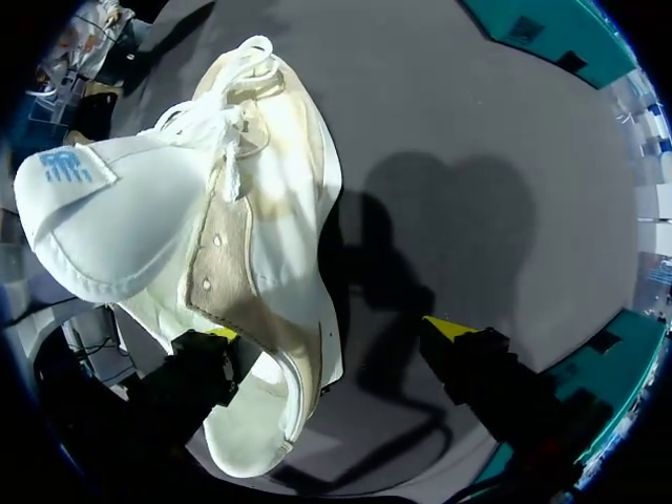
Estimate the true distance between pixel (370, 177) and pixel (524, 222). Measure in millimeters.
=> about 143 millimeters
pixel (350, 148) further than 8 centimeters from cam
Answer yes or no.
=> yes
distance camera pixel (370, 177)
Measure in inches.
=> about 6.2 inches
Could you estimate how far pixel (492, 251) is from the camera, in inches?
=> about 5.9 inches
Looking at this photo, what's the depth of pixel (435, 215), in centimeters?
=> about 15.4 centimeters
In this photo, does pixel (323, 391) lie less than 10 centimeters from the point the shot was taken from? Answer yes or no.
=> no
